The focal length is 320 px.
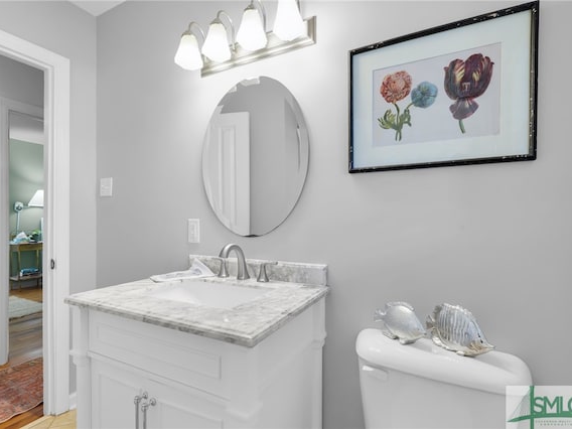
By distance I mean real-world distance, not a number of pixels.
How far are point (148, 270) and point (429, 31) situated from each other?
1.68m

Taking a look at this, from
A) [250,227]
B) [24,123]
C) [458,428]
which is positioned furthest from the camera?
[24,123]

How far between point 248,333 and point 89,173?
1712 millimetres

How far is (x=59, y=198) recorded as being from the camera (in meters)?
1.77

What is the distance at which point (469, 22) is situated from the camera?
994 mm

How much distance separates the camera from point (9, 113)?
248 centimetres

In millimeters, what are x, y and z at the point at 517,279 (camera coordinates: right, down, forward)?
(701, 197, 954)

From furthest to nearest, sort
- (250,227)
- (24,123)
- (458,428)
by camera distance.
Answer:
1. (24,123)
2. (250,227)
3. (458,428)

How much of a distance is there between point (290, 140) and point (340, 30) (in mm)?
452

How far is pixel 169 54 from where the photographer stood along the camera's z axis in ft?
5.42

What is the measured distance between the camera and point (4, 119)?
7.93 feet

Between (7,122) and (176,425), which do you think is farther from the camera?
(7,122)

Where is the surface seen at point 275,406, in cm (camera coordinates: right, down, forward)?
(-3, 57, 94)

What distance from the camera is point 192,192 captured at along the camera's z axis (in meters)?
1.57

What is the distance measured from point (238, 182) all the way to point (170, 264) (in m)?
0.59

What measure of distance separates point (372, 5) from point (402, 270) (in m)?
0.97

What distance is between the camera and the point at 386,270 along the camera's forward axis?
3.72 feet

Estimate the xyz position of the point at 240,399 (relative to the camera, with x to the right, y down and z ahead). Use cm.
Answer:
(-11, 46, 79)

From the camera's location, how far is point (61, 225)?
1.78m

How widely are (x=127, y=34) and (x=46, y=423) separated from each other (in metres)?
2.17

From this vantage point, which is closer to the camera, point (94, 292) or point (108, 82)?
point (94, 292)

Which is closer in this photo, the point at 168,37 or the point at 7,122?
the point at 168,37

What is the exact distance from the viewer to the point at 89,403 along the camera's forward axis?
1115 millimetres
